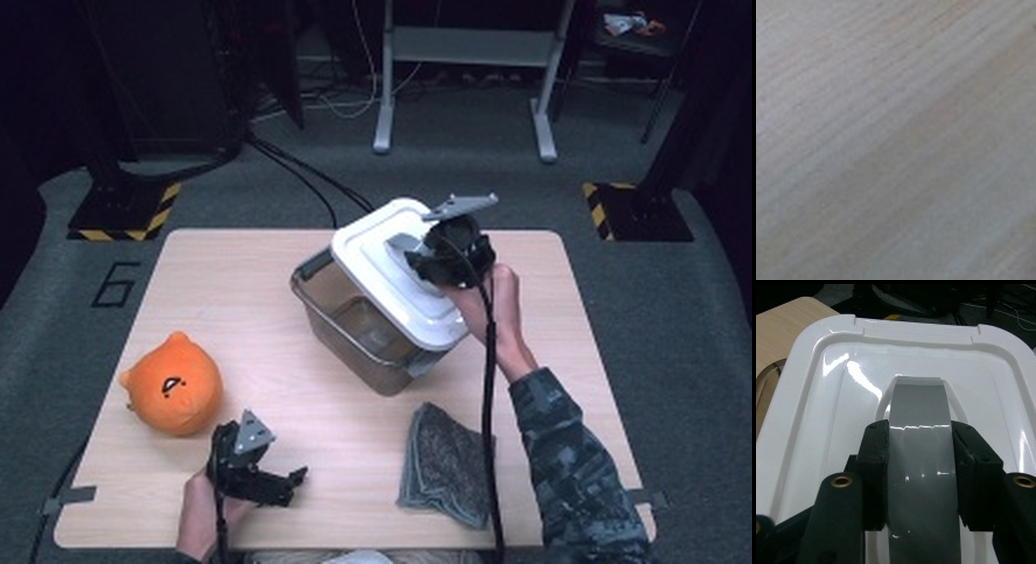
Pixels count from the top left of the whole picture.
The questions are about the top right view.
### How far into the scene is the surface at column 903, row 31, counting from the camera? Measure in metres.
~0.125 metres

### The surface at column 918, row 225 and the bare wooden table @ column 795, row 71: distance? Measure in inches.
~1.6 inches

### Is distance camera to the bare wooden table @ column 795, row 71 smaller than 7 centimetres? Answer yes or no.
no

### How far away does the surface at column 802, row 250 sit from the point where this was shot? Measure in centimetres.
~10.0 centimetres

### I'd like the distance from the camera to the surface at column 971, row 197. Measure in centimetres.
~11.0 centimetres

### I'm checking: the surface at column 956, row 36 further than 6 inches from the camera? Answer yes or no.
no

